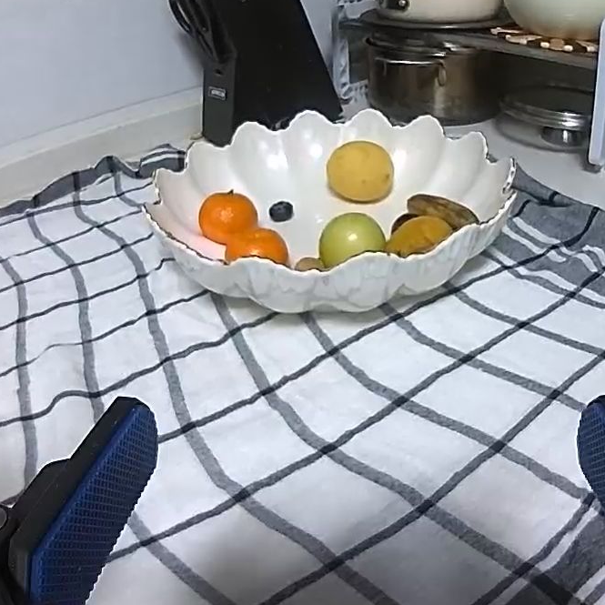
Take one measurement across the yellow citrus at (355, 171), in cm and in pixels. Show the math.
Physical size: about 6.0 cm
Opposite edges: (326, 171), (393, 171)
Apparent size = 393 - 326 = 67 px
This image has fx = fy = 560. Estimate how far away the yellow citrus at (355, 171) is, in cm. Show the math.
Distance = focal length * physical size / apparent size = 560 * 6.0 / 67 = 50.1 cm
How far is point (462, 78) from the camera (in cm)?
69.0
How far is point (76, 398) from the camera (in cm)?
30.7
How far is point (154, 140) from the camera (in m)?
0.69
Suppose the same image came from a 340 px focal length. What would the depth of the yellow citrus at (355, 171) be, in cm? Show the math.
Distance = focal length * physical size / apparent size = 340 * 6.0 / 67 = 30.4 cm
